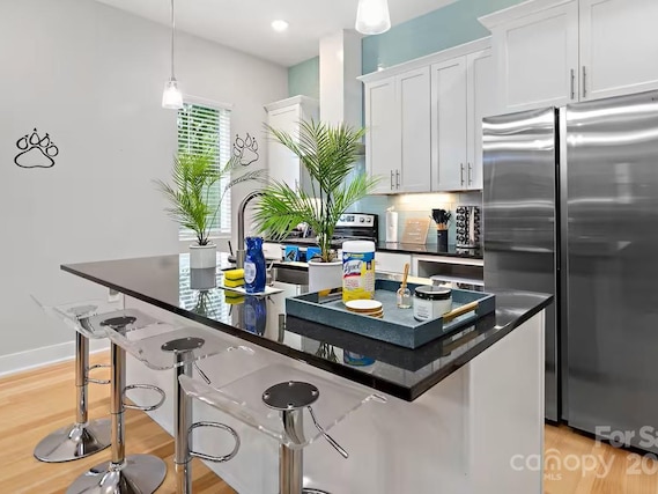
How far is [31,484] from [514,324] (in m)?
2.21

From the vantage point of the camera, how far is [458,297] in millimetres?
1242

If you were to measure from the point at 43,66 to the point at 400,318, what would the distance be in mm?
3733

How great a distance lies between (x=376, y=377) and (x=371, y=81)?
11.7 feet

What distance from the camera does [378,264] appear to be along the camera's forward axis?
11.3 feet

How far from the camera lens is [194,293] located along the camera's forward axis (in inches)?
65.8

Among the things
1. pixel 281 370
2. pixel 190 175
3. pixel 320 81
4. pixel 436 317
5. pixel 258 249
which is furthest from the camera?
pixel 320 81

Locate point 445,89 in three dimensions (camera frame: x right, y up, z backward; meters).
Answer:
(0.93, 1.25, -3.33)

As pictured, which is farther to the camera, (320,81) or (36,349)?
(320,81)

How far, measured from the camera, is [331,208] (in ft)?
5.12

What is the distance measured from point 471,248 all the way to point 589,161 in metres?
1.27

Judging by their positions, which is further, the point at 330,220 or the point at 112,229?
the point at 112,229

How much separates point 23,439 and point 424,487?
2.32 meters

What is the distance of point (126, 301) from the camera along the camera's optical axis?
103 inches

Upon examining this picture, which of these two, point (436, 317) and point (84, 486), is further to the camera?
point (84, 486)

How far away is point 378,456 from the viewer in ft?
4.01

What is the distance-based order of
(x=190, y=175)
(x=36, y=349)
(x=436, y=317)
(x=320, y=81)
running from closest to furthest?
(x=436, y=317) < (x=190, y=175) < (x=36, y=349) < (x=320, y=81)

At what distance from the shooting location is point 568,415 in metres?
2.33

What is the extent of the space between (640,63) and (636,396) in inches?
67.1

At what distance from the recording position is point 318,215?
5.22 ft

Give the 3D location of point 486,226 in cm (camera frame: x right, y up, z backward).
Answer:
(98, 13, -261)

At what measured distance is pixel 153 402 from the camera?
251 centimetres

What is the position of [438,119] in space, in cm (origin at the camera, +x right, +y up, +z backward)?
(89, 102, -338)
